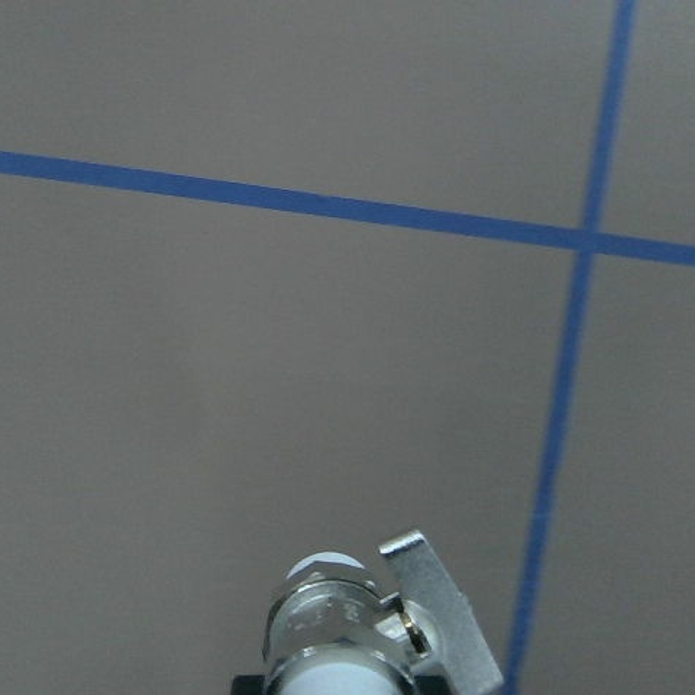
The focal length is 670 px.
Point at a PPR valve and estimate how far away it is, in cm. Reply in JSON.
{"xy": [342, 637], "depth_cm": 16.8}
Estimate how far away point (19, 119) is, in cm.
30.9
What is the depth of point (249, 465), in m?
0.33
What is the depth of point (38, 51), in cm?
30.8
